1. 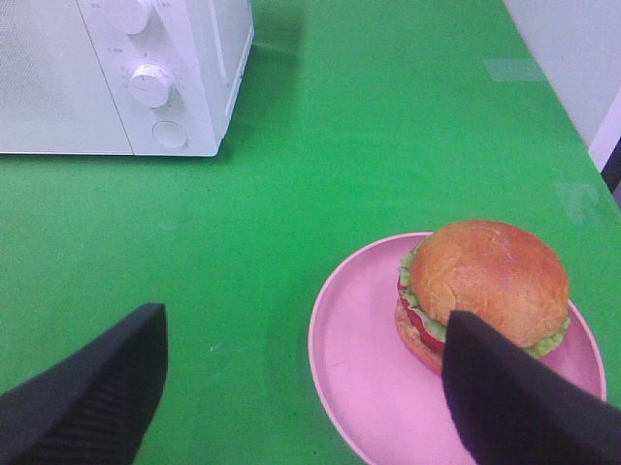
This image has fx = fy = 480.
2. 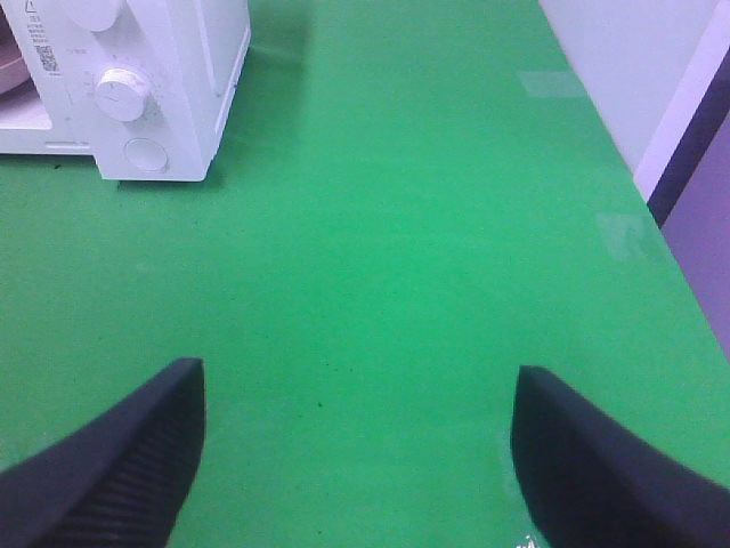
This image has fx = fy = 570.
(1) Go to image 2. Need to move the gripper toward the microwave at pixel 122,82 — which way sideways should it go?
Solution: left
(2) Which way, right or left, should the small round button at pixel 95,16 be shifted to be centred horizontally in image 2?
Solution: right
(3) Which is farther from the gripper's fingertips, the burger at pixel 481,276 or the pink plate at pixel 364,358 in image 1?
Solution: pink plate
